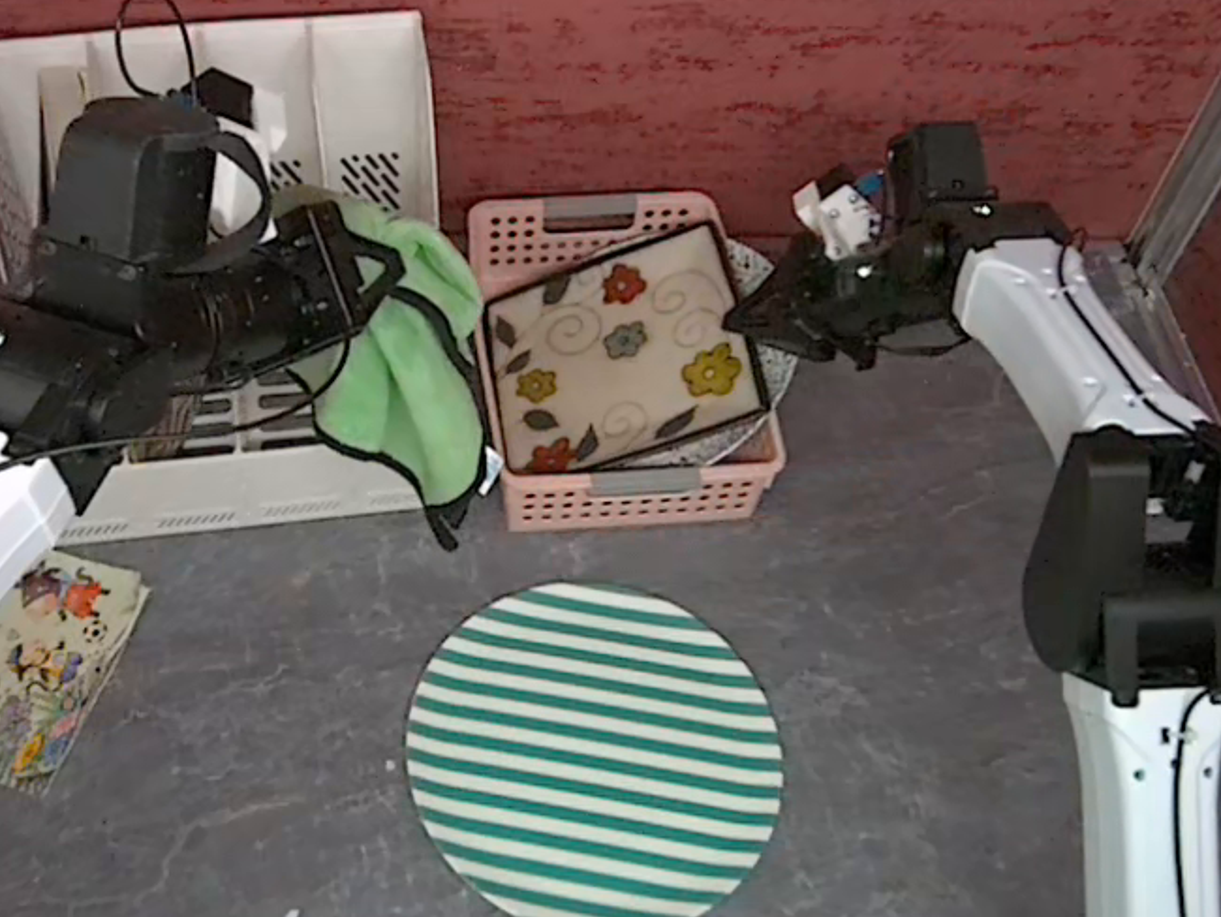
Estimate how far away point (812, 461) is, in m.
1.08
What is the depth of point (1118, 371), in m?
0.70
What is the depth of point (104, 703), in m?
0.95
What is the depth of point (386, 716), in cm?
94.3
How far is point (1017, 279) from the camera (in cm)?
77.4
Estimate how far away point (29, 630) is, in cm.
97.9
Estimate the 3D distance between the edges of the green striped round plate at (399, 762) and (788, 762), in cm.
26.3
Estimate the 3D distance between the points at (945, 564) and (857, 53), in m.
0.42
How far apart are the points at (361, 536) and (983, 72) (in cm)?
64.0
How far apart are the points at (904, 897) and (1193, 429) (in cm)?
38.2
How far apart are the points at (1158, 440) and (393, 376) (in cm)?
39.1
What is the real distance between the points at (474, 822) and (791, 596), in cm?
29.6
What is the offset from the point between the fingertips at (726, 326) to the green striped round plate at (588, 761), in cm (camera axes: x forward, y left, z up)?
-12.4, 11.9, -30.0
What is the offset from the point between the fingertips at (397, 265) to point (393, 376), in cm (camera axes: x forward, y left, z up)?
2.3, 0.3, -6.1
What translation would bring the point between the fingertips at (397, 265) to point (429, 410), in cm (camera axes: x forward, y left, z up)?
2.5, -1.7, -8.0
